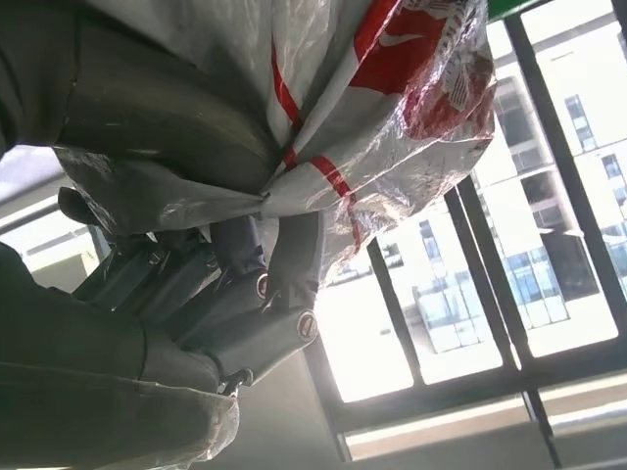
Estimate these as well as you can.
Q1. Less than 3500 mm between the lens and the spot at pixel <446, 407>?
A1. yep

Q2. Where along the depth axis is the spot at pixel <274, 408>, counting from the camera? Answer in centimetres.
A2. 248.5 cm

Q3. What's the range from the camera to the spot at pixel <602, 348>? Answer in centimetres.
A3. 210.1 cm

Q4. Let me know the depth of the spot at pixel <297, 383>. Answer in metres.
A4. 2.463 m

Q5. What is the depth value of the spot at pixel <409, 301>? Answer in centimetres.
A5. 231.9 cm

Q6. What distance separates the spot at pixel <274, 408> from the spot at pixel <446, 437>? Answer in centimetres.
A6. 95.9 cm

